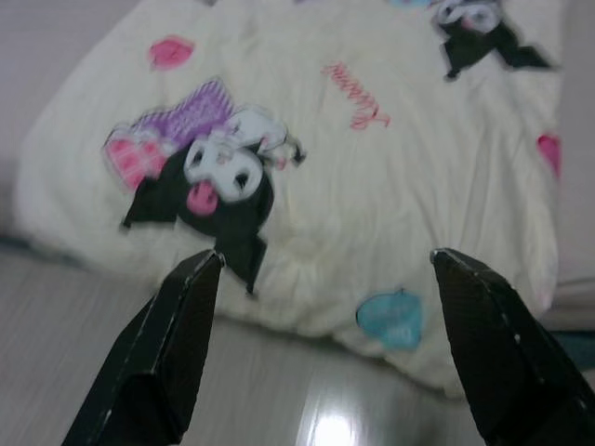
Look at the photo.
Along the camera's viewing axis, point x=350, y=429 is 63.8 cm out.
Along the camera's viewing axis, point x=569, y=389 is 6.3 cm out.
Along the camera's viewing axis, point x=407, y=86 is 48.7 cm out.
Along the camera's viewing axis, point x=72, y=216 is 46.8 cm out.
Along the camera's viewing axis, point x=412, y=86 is 48.6 cm out.
